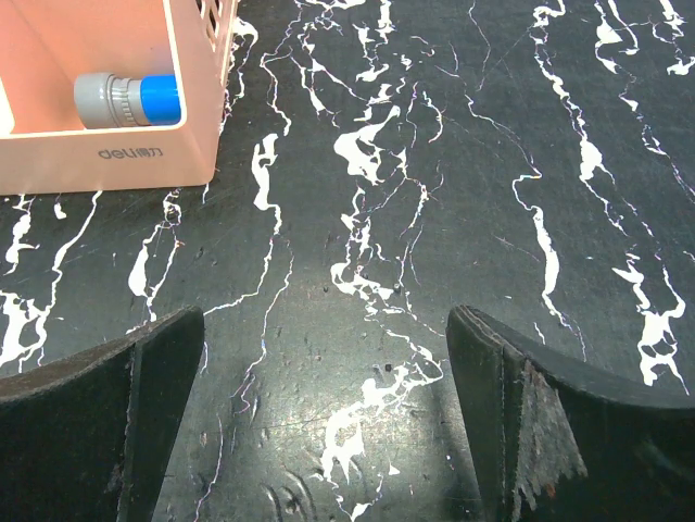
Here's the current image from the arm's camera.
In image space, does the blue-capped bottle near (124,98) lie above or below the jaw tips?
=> above
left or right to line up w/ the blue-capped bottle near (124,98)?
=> left
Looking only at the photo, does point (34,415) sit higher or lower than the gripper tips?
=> lower
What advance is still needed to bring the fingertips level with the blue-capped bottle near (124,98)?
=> approximately 12.9 cm
